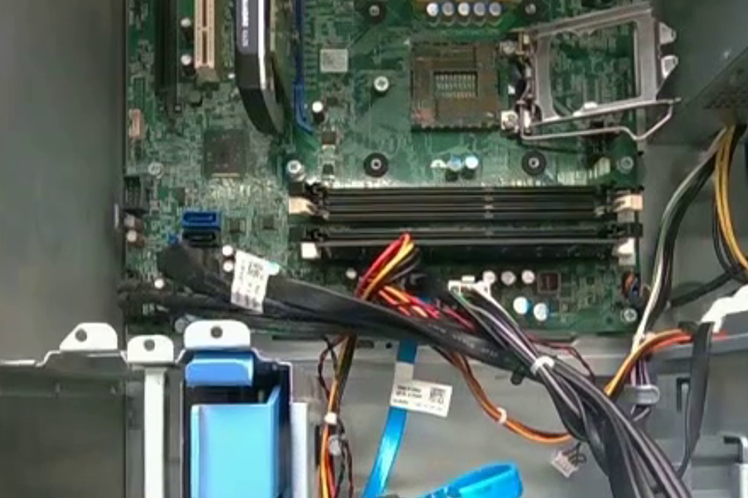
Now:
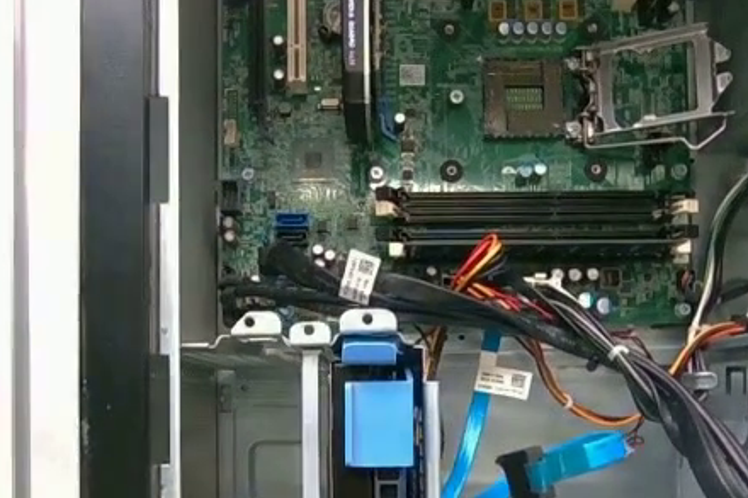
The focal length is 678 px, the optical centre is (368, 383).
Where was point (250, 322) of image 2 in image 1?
[82, 335]
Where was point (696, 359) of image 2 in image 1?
[639, 370]
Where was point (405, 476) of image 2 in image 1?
out of view
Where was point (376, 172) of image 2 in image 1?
[294, 166]
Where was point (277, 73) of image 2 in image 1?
[185, 59]
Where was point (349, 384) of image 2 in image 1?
[196, 408]
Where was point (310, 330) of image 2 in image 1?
[150, 345]
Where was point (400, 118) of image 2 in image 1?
[317, 107]
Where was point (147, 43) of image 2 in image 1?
out of view
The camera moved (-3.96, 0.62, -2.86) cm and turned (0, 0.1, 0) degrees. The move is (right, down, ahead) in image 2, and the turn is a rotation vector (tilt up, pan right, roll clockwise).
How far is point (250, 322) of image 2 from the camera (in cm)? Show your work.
In image 1: (82, 335)
Lens distortion: small
With the camera's turn undone = (82, 335) rotated by (0, -0.1, 0) degrees = (81, 335)
Shift in x = 81 − 250 = -169 px
Pixels from centre = 81 − 368 = -287 px
Depth = (focal length × move right − pixels from centre × move ahead) / shift = (678 × (-3.96) − (-287) × (-2.86)) / (-169) = (-2684.88 − 820.82) / (-169) = -3505.7 / (-169) = 20.7 cm
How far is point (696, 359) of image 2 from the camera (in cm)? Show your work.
In image 1: (639, 370)
Lens distortion: small
With the camera's turn undone = (639, 370) rotated by (0, -0.1, 0) degrees = (638, 370)
Shift in x = 638 − 696 = -58 px
Pixels from centre = 638 − 368 = 270 px
Depth = (focal length × move right − pixels from centre × move ahead) / shift = (678 × (-3.96) − 270 × (-2.86)) / (-58) = (-2684.88 − (-772.2)) / (-58) = -1912.68 / (-58) = 33.0 cm
